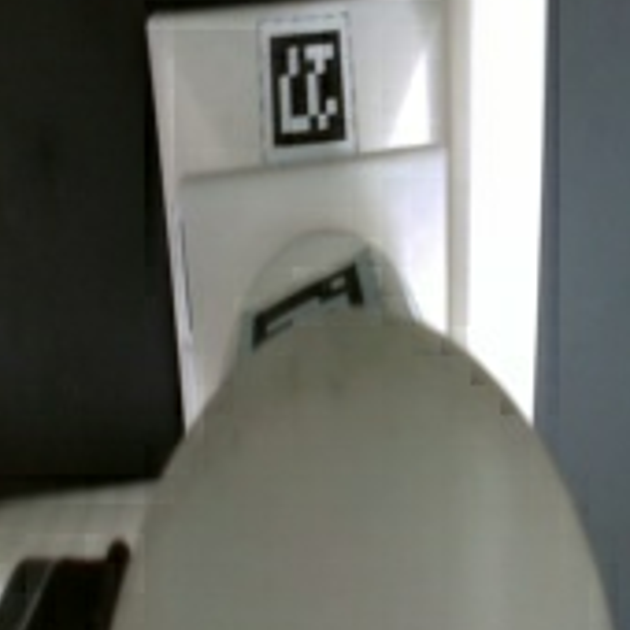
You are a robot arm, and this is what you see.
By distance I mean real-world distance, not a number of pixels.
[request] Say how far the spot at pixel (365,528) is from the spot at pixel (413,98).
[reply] 116 mm
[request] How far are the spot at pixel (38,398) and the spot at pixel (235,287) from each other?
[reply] 100 mm
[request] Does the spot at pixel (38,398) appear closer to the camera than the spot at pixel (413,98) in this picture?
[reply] No
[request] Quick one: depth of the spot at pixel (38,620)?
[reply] 76 mm
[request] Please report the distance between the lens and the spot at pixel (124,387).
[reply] 197 mm
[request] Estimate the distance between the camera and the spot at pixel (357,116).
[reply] 164 mm
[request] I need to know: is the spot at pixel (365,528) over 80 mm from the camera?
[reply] No
